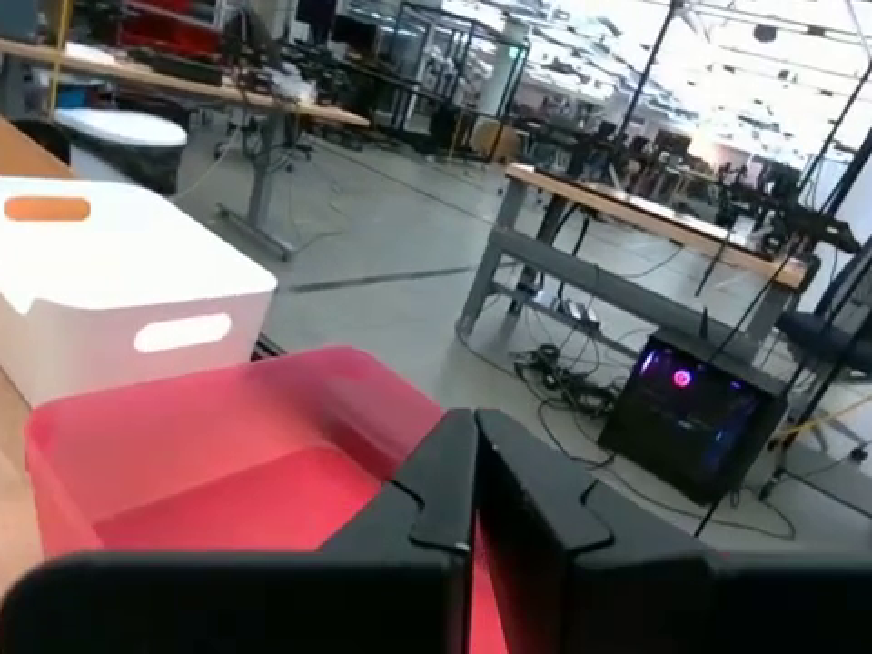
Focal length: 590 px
Ignoring left-right and up-down, how far ahead of the fingers along the tool axis is the white bin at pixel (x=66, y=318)?
About 16.7 centimetres
which way to nudge the arm for the white bin, left or right
Left
